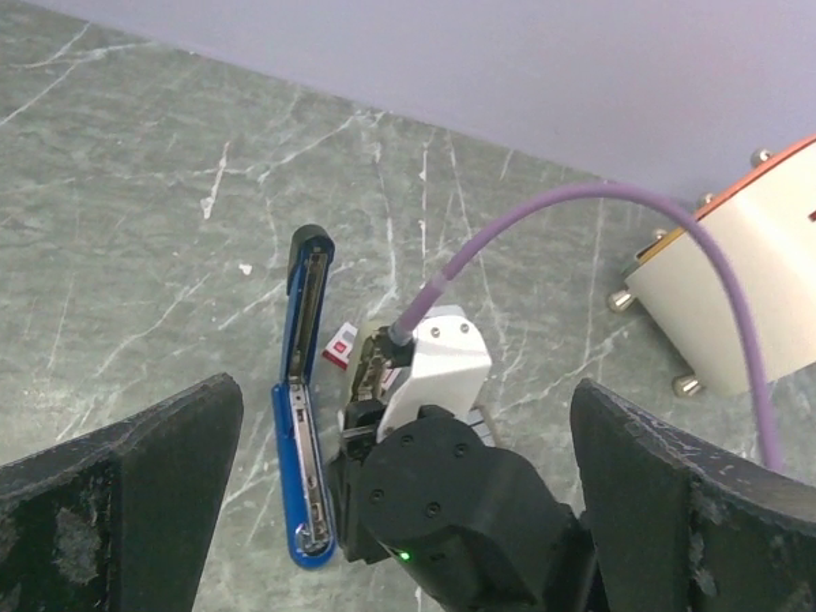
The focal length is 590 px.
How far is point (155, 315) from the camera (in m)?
0.507
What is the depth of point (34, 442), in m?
0.430
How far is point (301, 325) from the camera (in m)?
0.463
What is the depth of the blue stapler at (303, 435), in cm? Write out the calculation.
True size ≈ 26.0 cm
Edge pixels: (302, 226), (304, 567)
Size in pixels = √((304 - 302)² + (567 - 226)²) = 341 px
Depth = focal length × true size / size in pixels = 590 × 26.0 / 341 = 45.0 cm
